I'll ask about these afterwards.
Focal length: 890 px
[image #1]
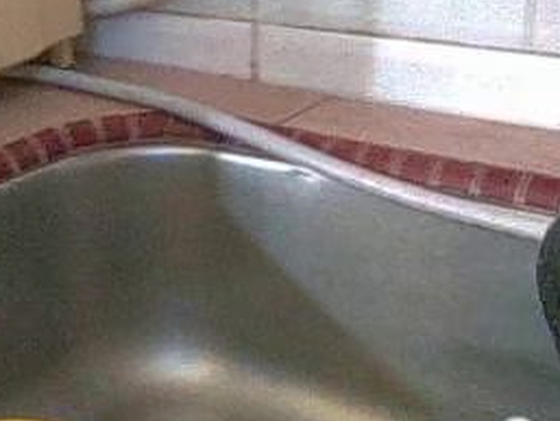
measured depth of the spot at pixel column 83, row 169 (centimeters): 45.2
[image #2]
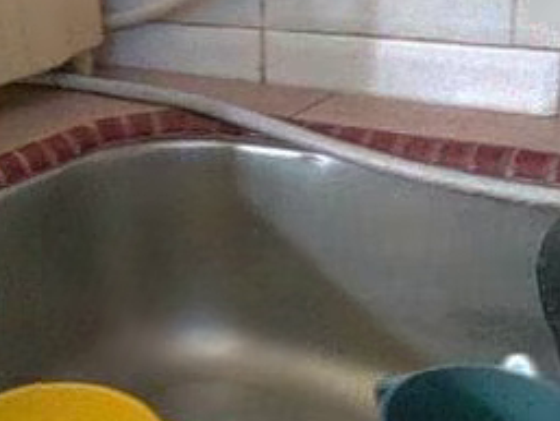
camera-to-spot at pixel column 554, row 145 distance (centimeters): 45.0
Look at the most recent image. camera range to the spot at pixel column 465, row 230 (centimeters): 44.1
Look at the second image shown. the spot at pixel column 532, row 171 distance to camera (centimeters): 43.0
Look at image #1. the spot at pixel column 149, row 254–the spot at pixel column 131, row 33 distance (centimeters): 17.2
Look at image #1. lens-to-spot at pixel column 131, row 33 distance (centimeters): 56.7
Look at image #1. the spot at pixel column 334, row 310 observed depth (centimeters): 44.1
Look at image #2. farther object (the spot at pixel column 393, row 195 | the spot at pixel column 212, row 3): spot at pixel column 212, row 3
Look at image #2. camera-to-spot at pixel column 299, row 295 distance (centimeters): 50.5
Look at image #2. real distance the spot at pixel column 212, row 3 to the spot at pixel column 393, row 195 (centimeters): 21.0
